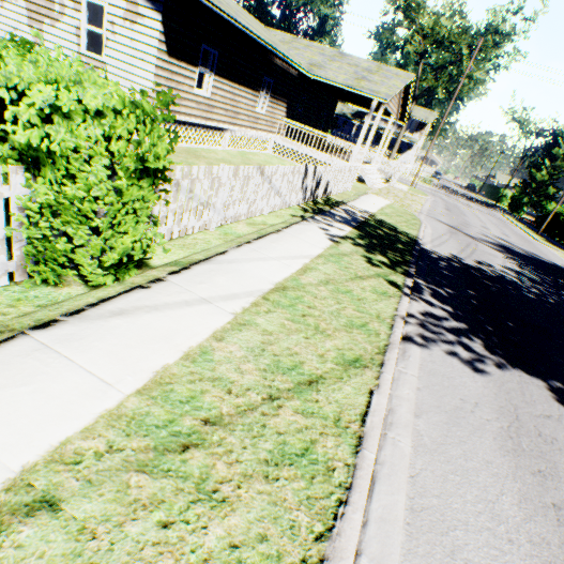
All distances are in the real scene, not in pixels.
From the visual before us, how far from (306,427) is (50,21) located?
1592 centimetres

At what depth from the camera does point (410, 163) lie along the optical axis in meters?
61.0

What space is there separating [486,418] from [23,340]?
5.19m

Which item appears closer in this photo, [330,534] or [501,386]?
[330,534]

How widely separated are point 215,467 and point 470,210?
1398 inches

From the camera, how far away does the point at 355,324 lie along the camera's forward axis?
5.16 meters

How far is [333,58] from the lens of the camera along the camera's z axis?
21.0 metres

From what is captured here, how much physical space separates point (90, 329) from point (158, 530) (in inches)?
80.9

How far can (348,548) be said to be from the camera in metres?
2.30

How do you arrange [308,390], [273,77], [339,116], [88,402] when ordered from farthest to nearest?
[339,116]
[273,77]
[308,390]
[88,402]

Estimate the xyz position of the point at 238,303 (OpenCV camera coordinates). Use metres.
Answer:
(-0.59, 0.30, 4.69)

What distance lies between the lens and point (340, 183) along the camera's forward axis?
602 inches

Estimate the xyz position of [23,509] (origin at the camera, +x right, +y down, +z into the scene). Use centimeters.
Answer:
(-149, 132, 198)

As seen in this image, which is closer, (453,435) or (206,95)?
(453,435)

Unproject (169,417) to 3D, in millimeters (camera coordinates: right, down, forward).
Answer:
(-915, 1116, 2797)

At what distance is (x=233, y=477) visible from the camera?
2507 millimetres

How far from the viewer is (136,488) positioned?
2.25 metres

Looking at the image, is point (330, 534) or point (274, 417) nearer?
point (330, 534)

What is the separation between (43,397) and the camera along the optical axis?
264 centimetres

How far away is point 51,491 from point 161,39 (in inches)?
499

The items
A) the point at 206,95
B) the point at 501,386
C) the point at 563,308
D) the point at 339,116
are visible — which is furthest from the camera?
the point at 339,116

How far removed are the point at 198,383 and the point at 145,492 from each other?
1.07 meters

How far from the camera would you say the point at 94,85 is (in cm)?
314
